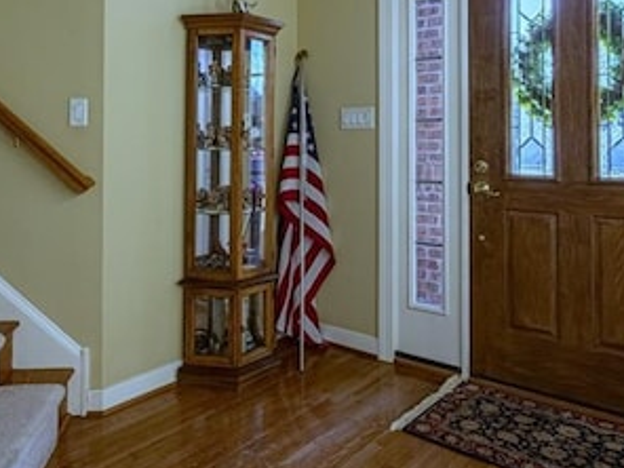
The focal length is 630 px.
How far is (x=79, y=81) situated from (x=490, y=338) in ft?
7.48

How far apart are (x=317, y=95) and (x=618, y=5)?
1.55m

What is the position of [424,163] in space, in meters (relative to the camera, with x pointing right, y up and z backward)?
(0.58, 0.38, -3.40)

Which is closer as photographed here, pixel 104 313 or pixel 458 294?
pixel 104 313

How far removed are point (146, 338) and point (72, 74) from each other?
1.22 meters

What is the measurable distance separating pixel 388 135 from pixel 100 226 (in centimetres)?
162

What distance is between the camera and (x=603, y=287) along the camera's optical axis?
2892 mm

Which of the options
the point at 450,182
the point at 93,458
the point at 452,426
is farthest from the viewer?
the point at 450,182

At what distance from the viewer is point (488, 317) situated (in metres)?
3.22

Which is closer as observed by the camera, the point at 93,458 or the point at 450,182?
the point at 93,458

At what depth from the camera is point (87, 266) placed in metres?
2.60

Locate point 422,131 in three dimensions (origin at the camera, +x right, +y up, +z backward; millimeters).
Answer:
(570, 542, -3390)

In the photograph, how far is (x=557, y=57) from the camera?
294 cm

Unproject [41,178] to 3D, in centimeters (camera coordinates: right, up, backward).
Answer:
(-115, 24, -256)

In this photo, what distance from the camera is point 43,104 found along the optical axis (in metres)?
2.57

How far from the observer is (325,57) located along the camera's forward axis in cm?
364

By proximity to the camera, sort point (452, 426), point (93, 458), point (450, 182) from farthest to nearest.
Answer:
point (450, 182) → point (452, 426) → point (93, 458)

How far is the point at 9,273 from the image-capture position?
258 cm

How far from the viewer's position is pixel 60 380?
2.51 meters

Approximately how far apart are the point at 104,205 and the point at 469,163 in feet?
5.87

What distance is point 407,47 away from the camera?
134 inches

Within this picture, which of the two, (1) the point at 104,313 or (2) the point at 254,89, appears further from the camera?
(2) the point at 254,89

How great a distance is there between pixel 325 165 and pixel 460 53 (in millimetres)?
944
